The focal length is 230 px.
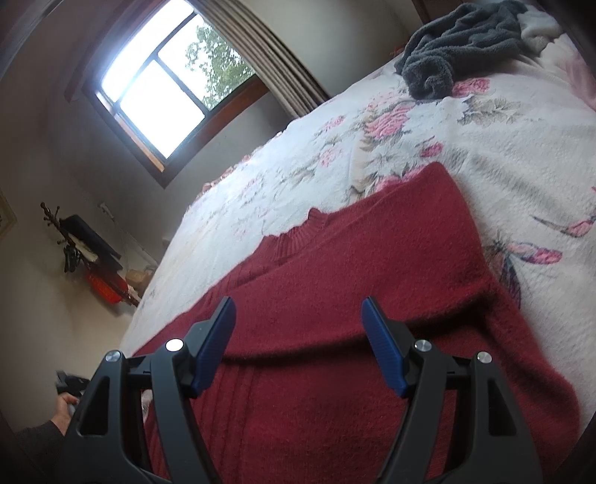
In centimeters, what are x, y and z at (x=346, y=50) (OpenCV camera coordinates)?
(35.7, -146.0, 123.0)

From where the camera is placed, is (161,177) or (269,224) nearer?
(269,224)

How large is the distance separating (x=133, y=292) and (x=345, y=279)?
2.446 m

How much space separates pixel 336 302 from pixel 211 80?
7.035 ft

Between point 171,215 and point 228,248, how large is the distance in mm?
2053

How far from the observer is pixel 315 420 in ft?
0.412

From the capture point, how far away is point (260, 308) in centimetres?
26.7

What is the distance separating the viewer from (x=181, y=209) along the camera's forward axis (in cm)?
214.9

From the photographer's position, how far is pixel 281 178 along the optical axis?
0.669 meters

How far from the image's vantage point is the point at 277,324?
0.226 metres

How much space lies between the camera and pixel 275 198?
579 millimetres

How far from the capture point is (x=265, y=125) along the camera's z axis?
67.17 inches

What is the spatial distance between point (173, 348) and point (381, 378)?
12.4 cm

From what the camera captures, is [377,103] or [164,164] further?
[164,164]

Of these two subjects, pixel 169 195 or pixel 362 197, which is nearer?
pixel 362 197

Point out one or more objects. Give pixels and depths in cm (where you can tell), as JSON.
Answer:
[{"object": "dark red sweater", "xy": [372, 268], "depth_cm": 19.4}, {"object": "grey fleece garment", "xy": [454, 48]}]

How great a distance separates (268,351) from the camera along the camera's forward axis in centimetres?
20.3

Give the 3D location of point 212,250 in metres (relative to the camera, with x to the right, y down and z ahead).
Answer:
(-0.252, 0.021, 0.632)
